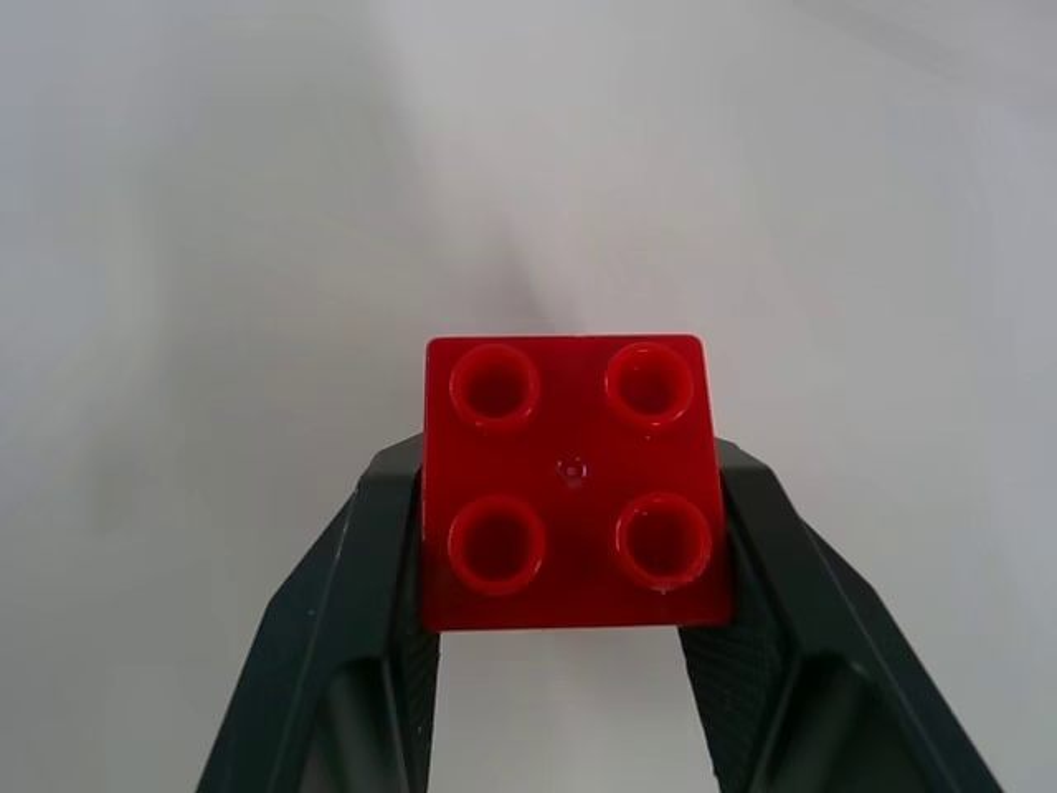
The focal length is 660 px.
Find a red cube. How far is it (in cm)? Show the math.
Position in the image: (573, 499)
Endpoints: (422, 484), (717, 477)
Size in pixels = √((717 - 422)² + (484 - 477)²) = 295 px
Actual size ≈ 3.3 cm
Distance from the camera = focal length × actual size / size in pixels = 660 × 3.3 / 295 = 7.4 cm
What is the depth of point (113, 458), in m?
0.120
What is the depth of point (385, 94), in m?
0.154
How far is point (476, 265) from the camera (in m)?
0.140
